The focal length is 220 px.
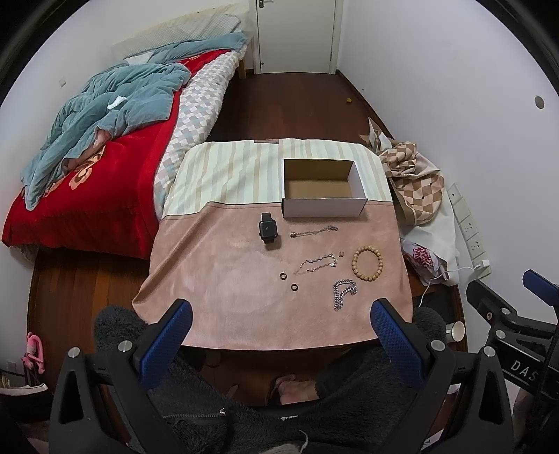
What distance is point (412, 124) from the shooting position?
3.185ft

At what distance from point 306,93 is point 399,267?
1847 millimetres

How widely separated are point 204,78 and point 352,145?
873 millimetres

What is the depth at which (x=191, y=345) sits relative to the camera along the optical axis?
350mm

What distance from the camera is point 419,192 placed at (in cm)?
80.6

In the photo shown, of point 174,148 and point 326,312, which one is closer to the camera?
point 326,312

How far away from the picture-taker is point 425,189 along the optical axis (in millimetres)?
786

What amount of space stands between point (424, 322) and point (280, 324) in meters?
0.302

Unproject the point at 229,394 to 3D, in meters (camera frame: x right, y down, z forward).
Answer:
(-0.188, 0.572, 0.608)

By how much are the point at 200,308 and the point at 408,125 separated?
138.9cm

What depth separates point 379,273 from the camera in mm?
414

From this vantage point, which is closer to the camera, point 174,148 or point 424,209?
point 174,148

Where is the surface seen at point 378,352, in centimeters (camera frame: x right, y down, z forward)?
(19.1, 22.6, 34.4)

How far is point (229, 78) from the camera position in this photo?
1033 mm

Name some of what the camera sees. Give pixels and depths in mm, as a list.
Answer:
- worktop [227, 279]: 414 mm

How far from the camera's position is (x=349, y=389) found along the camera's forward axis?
11.83 inches

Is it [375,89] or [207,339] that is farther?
[375,89]

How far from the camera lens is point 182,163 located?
0.566 metres
